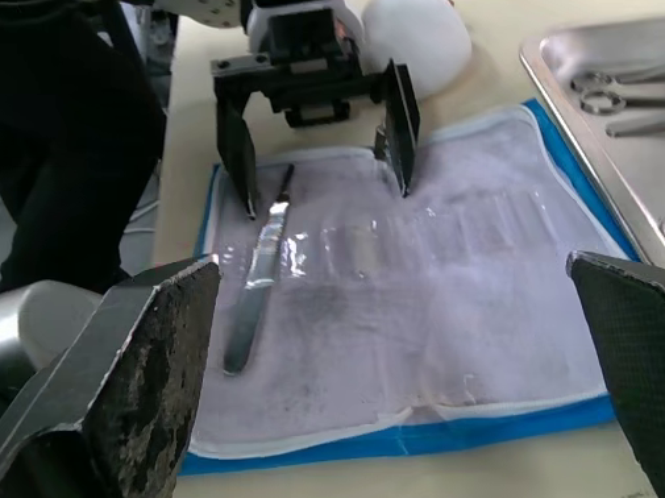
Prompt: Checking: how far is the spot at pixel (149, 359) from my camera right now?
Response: The depth is 6.8 centimetres.

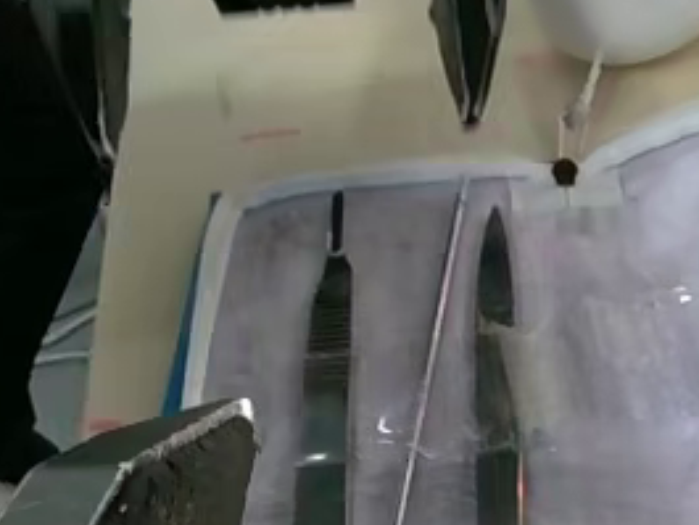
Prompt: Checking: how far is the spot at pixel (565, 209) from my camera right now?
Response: The depth is 24.3 centimetres.

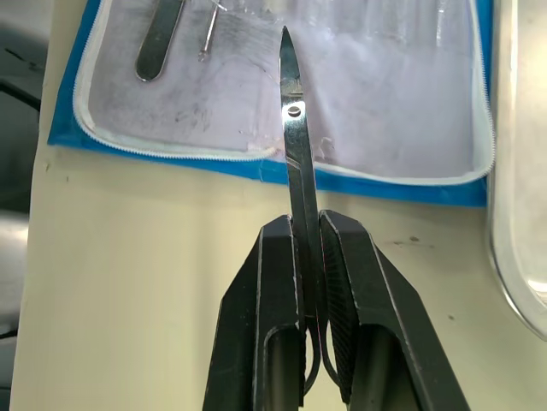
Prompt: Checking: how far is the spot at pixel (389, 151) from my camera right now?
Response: The depth is 15.0 centimetres.

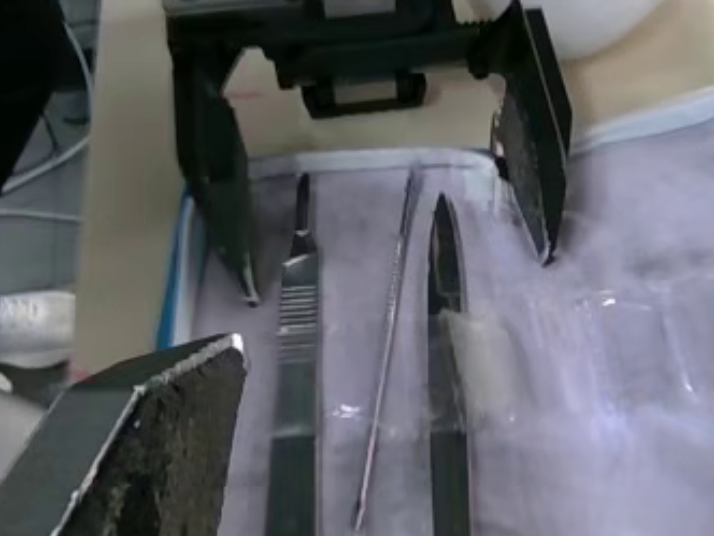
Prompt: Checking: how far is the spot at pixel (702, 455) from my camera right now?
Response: The depth is 17.4 centimetres.

